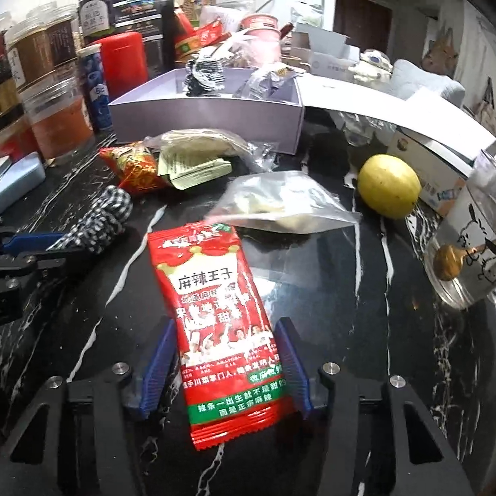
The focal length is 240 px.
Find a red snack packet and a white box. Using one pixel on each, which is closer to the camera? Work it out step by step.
Red snack packet: at (234, 383), depth: about 9.8 cm
White box: at (407, 145), depth: about 17.9 cm
Comparison: 9.8 < 17.9
Closer: red snack packet
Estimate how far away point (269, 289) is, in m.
0.14
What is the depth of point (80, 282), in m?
0.14
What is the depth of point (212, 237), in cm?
14.8
